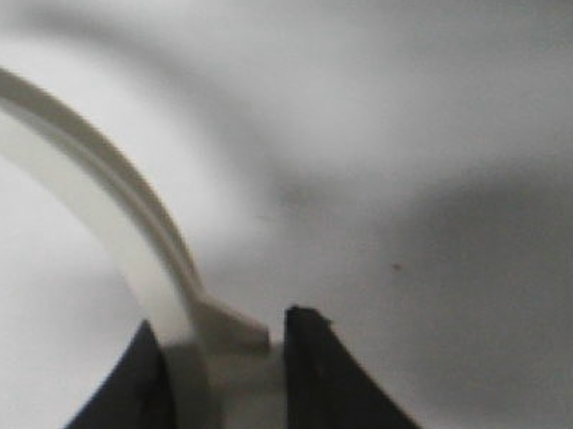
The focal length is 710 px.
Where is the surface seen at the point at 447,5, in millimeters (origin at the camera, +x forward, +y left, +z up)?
(138, -31, 40)

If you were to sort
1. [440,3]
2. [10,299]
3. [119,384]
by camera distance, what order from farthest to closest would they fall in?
[10,299]
[440,3]
[119,384]

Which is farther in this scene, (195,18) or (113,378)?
(195,18)

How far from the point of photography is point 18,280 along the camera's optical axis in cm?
16.0

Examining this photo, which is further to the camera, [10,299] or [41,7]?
[10,299]

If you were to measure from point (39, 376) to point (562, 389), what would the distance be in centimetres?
11.7

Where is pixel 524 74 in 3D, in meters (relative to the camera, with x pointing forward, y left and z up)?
(0.142, -0.046, 0.027)

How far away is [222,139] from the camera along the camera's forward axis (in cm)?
14.7

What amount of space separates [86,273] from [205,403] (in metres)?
0.08

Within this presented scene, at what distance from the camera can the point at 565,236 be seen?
0.500ft

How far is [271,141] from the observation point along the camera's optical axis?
0.481ft

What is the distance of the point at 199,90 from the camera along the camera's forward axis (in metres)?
0.14

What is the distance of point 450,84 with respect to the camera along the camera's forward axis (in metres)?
0.14

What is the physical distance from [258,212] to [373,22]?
45 millimetres

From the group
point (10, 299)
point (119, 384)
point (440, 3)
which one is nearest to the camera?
point (119, 384)

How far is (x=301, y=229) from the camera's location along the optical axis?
0.15m

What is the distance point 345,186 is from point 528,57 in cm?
4.3

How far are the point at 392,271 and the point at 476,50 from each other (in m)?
0.05

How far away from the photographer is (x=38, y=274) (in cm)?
15.9

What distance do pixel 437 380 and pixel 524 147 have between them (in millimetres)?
54

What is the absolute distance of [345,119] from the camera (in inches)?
5.71

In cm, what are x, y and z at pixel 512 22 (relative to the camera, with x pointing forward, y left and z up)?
(13.9, -4.3, 3.7)

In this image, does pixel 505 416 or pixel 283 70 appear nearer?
pixel 283 70
